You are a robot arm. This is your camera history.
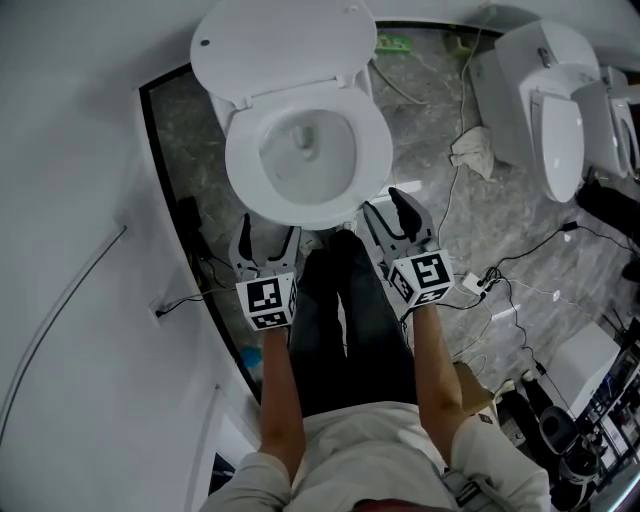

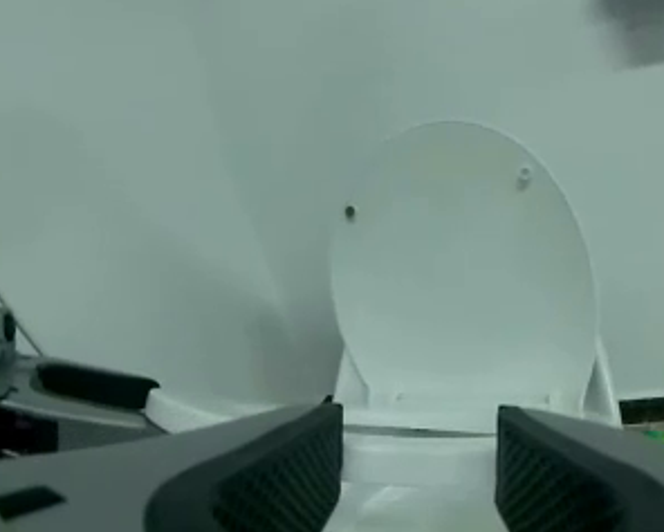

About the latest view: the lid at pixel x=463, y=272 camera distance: 41.7 cm
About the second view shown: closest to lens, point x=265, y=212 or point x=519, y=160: Point x=519, y=160
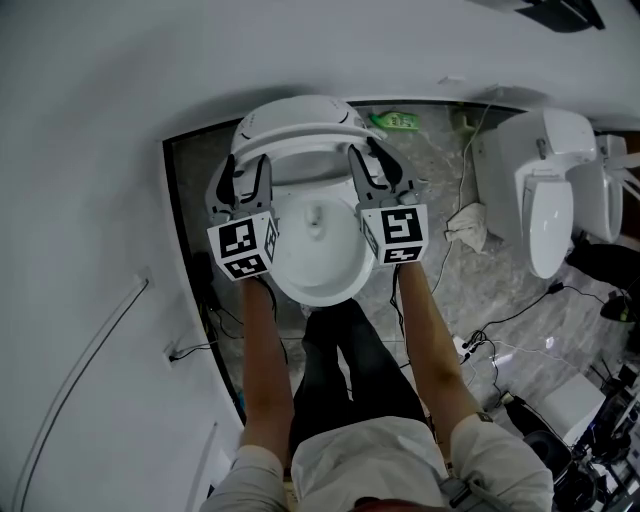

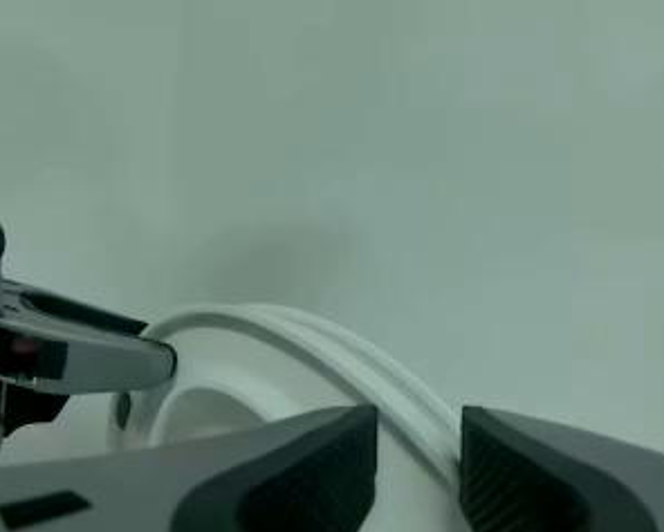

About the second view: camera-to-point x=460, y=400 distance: 44.5 cm
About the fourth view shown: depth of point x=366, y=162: 46.8 cm
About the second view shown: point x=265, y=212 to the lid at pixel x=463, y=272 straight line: 74.1 cm
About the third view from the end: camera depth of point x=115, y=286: 75.6 cm
